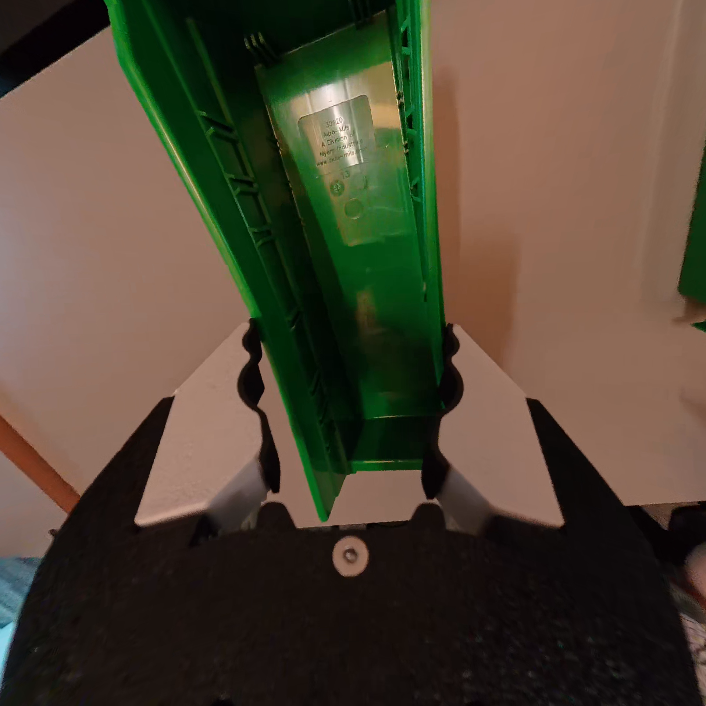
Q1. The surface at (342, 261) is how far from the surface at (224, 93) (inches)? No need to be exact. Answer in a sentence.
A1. A straight line from the surface at (224, 93) to the surface at (342, 261) would be 4 in long.

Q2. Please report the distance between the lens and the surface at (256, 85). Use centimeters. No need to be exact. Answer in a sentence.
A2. From the lens, the surface at (256, 85) is about 16 cm away.

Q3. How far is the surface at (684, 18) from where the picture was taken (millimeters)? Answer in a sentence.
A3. Looking through the camera, the surface at (684, 18) is about 181 mm away.

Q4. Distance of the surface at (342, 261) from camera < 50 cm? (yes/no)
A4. Yes

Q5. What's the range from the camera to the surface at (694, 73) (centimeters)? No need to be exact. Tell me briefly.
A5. The depth of the surface at (694, 73) is 19 cm.

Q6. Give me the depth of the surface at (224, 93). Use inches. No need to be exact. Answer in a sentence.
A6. The distance between the lens and the surface at (224, 93) is 5 in.

